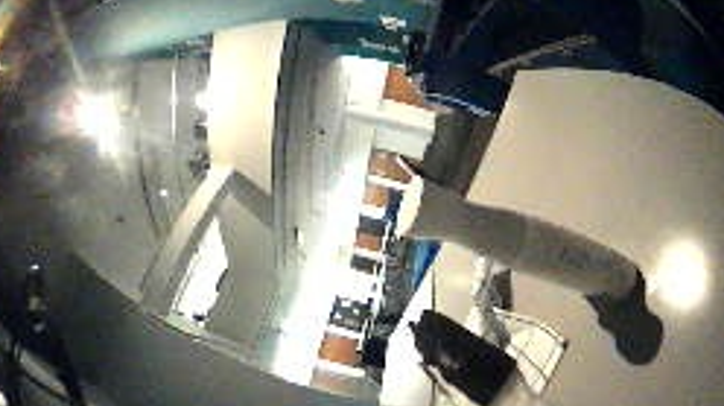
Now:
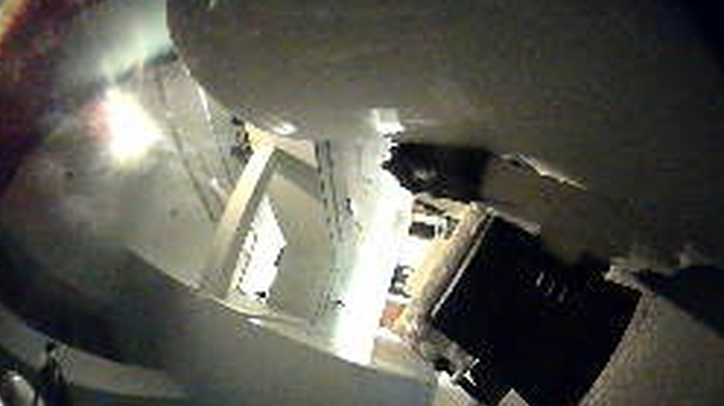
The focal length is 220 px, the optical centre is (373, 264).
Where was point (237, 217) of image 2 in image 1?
[186, 235]
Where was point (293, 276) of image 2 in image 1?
[234, 300]
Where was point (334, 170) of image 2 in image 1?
[286, 198]
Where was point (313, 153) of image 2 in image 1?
[269, 179]
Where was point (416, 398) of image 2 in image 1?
out of view
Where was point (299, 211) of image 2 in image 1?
[247, 236]
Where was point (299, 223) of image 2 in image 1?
[246, 248]
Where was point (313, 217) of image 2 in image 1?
[261, 243]
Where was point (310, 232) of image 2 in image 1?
[256, 257]
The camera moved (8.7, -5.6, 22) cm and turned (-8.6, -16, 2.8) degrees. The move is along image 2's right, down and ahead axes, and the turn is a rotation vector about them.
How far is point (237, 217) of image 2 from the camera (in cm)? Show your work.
Same point in image 1: (186, 235)
Lens distortion: too large to triangulate
Estimated depth: about 268.2 cm
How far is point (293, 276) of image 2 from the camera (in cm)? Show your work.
Same point in image 1: (234, 300)
Lens distortion: too large to triangulate
Estimated depth: about 395.2 cm
